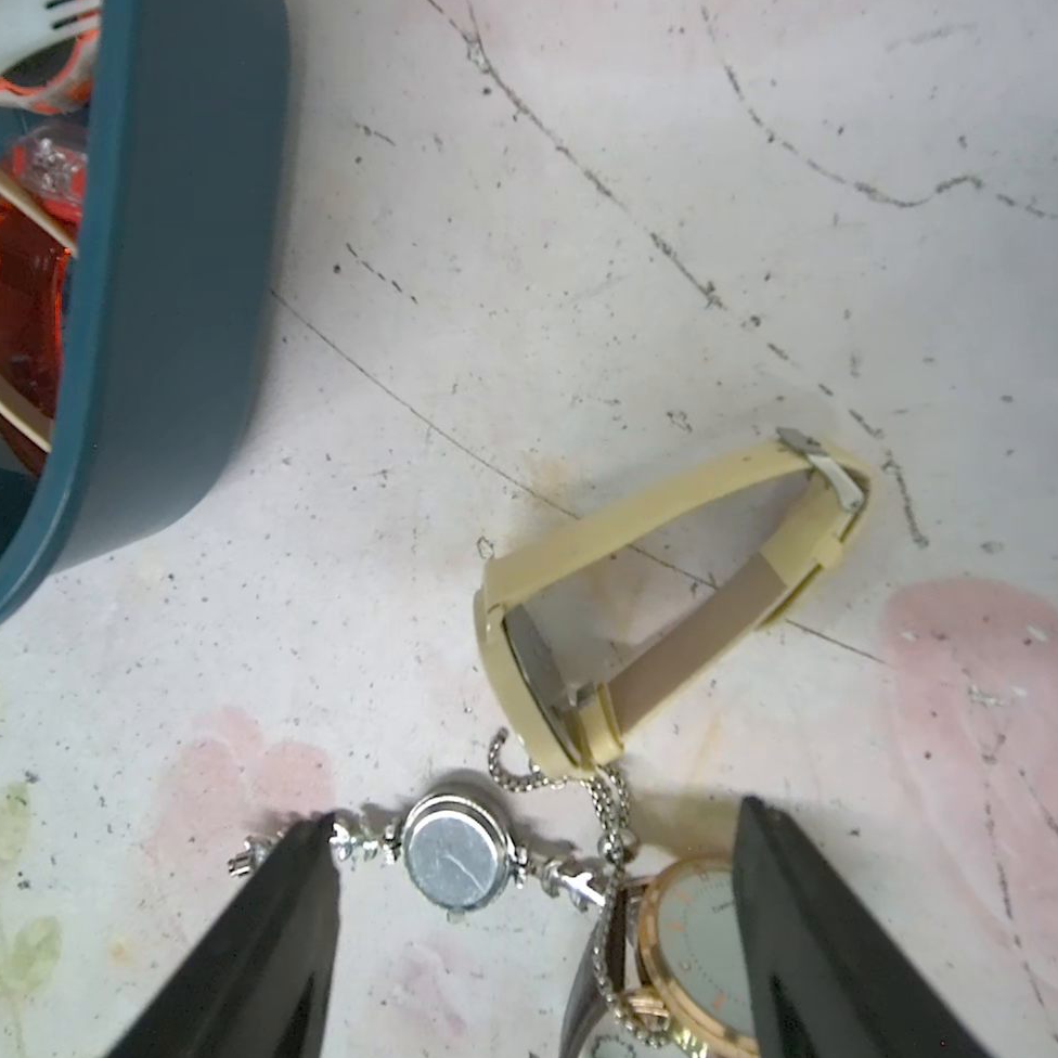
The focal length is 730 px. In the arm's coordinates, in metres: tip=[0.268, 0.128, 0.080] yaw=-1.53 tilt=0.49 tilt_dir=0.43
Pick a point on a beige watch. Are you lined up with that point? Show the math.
Beige watch: at (588, 723)
Where the gripper would land: (583, 718)
Offset right in the image ≈ 0.001 m
Offset up in the image ≈ -0.002 m
Image right, in the arm's axes = (cos(yaw), sin(yaw)) = (cos(-1.53), sin(-1.53)) = (0.041, -0.999)
Image up, in the arm's axes = (-sin(yaw), cos(yaw)) = (0.999, 0.041)
Move = offset right × image right + offset up × image up = 0.001 × (0.041, -0.999) + (-0.002) × (0.999, 0.041) = (-0.002, -0.001) m
New position = tip + move = (0.268, 0.128) + (-0.002, -0.001) = (0.266, 0.127) m
Distance to move = √((-0.002)² + (-0.001)²) = 0.002 m
Lined up (within 0.02 m)? 0.002 < 0.02, so yes
